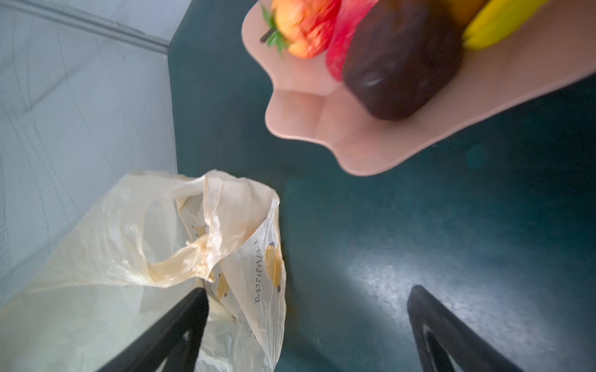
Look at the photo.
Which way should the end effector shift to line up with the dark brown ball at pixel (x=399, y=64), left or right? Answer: Right, I think.
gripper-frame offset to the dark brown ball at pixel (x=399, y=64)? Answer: Shift 49 mm to the right, 89 mm up and 56 mm forward.
